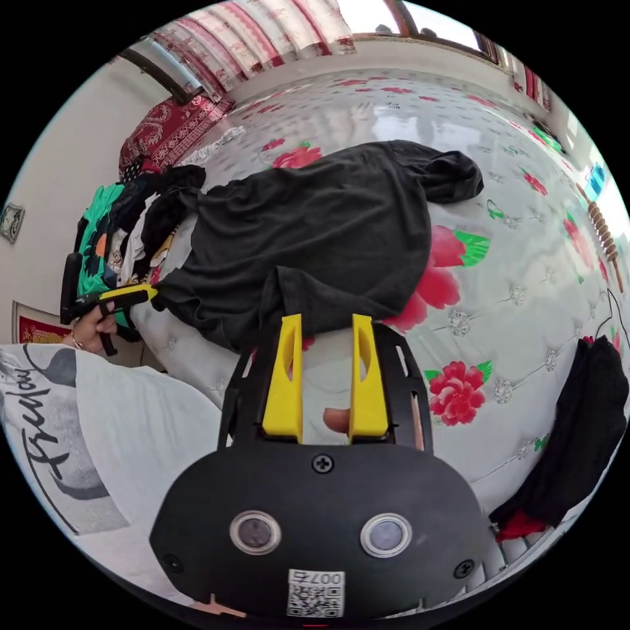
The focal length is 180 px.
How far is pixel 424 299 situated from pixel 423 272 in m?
0.04

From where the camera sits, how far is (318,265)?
0.27 metres

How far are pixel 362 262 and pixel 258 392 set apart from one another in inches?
9.08

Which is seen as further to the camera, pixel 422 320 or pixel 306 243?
pixel 306 243

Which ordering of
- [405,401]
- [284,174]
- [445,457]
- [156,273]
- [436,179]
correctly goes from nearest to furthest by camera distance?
[405,401]
[445,457]
[436,179]
[284,174]
[156,273]

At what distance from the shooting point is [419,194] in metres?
0.23

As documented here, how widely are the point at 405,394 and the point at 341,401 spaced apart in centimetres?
17.3

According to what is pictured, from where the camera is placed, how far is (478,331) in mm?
183

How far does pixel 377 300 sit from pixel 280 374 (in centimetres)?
18.7

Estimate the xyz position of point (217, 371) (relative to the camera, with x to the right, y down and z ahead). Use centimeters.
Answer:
(-16.9, 8.6, 28.9)

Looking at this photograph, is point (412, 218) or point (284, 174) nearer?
point (412, 218)

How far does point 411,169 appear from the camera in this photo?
0.777 feet

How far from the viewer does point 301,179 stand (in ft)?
0.98

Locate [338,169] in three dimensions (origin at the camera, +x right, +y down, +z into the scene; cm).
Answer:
(4.7, -29.1, 27.8)

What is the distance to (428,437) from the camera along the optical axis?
5.3cm

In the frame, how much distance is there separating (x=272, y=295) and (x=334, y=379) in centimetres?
14.8

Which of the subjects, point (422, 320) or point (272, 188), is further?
point (272, 188)

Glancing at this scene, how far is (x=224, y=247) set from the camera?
33.7 cm

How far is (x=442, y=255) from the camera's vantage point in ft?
0.71

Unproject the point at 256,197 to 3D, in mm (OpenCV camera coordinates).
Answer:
(-123, -264, 327)

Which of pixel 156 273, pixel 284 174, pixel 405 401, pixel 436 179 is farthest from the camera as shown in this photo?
pixel 156 273

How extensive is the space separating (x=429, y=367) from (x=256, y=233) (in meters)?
0.36

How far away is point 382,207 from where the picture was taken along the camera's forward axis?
0.827ft
